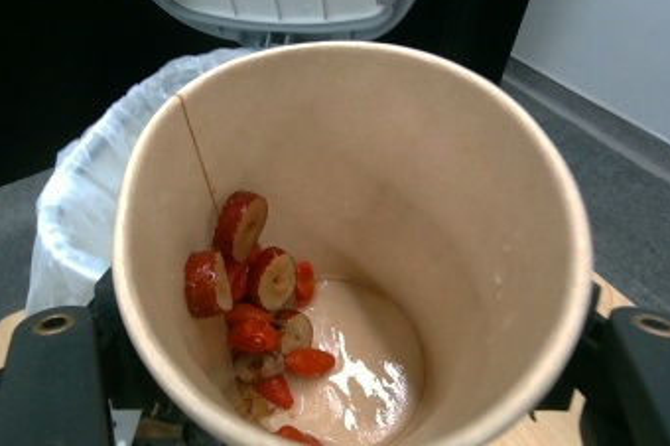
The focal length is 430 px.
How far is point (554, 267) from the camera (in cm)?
7.1
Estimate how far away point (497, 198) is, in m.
0.09
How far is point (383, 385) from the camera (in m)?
0.14
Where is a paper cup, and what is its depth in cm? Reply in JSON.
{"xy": [406, 170], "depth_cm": 12.2}
